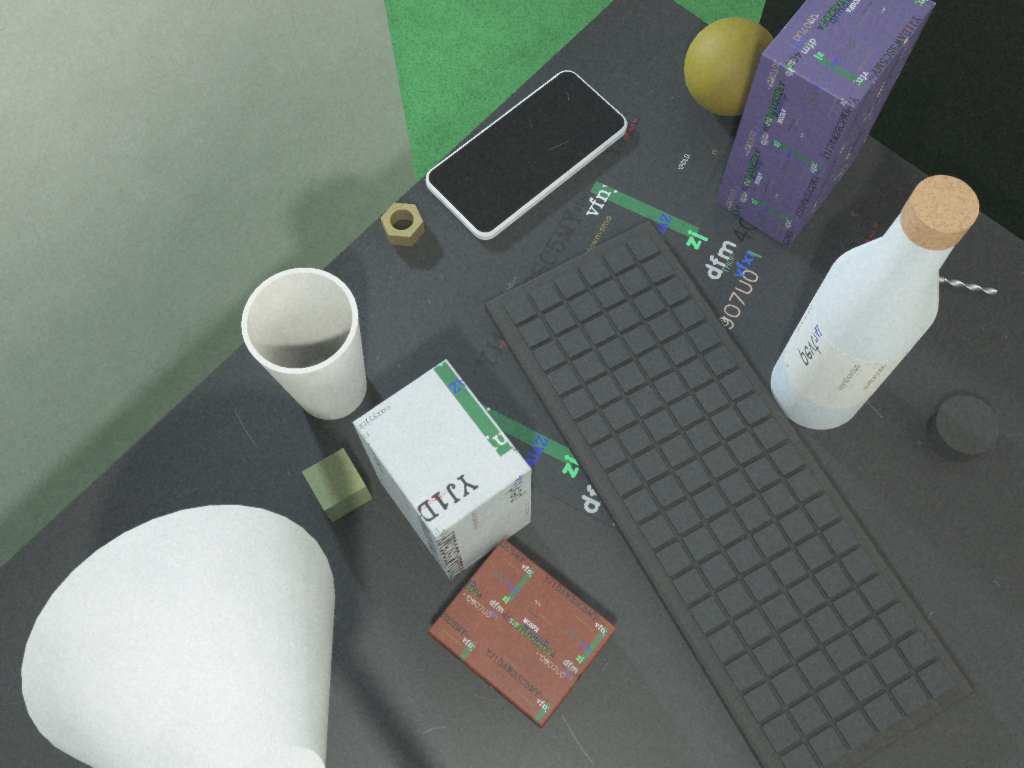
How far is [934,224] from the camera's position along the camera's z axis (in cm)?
48.0

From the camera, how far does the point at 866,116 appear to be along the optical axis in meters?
0.658

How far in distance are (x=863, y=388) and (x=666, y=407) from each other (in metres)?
0.122

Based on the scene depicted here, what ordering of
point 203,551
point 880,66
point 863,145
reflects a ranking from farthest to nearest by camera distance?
1. point 863,145
2. point 880,66
3. point 203,551

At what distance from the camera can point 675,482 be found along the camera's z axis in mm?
659

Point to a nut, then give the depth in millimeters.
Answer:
[398,215], 743 millimeters

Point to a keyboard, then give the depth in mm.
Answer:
(726, 509), 656 mm

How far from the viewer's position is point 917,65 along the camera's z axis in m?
1.054

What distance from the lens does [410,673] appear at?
2.090 feet

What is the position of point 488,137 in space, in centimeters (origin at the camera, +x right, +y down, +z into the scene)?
(-1.7, -17.6, 76.2)

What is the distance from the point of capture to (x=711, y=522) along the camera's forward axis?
0.650m

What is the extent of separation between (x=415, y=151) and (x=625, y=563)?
1.081m

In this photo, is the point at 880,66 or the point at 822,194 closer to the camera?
the point at 880,66

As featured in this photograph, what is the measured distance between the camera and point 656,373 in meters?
0.686

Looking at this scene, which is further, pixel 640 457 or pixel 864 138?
pixel 864 138

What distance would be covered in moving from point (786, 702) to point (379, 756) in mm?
237

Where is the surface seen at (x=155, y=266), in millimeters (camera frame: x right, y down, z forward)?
(-396, -131, 1186)

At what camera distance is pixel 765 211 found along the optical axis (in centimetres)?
71.9

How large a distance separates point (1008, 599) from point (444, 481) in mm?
358
